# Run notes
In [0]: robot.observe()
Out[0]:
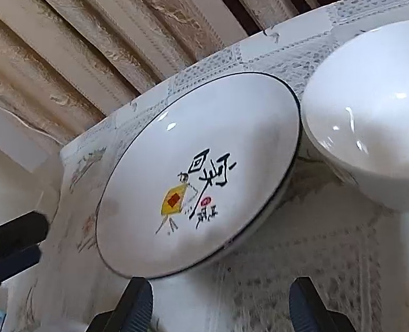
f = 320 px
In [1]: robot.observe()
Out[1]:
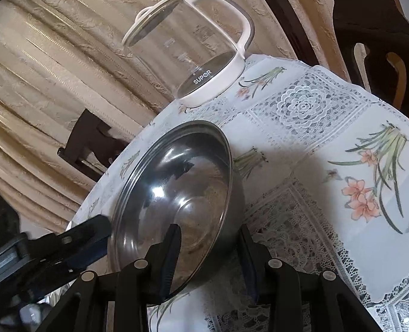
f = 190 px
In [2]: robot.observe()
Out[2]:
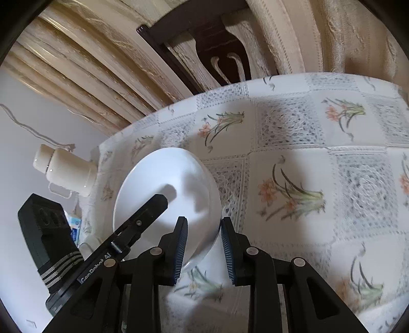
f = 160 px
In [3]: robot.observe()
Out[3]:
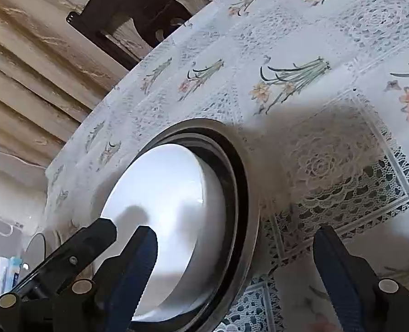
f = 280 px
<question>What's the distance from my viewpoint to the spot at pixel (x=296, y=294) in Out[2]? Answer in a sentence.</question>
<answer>It's roughly 48 millimeters from the lens.</answer>
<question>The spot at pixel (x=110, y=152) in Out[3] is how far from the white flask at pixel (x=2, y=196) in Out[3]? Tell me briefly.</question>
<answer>Around 375 millimeters, point to point.</answer>
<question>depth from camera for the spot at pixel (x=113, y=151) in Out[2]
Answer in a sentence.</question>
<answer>I'd say 414 millimeters.</answer>
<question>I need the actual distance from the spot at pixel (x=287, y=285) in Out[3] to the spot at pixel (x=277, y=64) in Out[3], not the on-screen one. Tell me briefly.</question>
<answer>Roughly 195 millimeters.</answer>
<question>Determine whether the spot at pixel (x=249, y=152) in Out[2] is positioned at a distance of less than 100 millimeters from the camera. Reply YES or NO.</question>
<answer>NO</answer>
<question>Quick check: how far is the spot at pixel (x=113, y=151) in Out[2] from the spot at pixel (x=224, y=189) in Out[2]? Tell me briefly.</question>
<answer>About 387 millimeters, straight-line.</answer>
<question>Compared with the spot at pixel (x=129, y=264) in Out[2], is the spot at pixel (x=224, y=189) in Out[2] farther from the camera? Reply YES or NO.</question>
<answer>YES</answer>
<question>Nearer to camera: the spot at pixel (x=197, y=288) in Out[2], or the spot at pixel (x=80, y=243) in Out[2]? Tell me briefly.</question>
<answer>Looks like the spot at pixel (x=197, y=288) in Out[2].</answer>
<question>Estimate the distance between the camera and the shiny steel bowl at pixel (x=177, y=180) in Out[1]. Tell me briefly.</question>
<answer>Approximately 184 millimeters.</answer>
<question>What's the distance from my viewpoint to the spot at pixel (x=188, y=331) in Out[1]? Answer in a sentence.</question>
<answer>That's 96 millimeters.</answer>
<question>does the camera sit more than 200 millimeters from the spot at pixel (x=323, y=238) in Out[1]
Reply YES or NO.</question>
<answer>NO</answer>
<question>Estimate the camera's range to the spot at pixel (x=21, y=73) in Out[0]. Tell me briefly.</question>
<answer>Estimated at 722 millimeters.</answer>
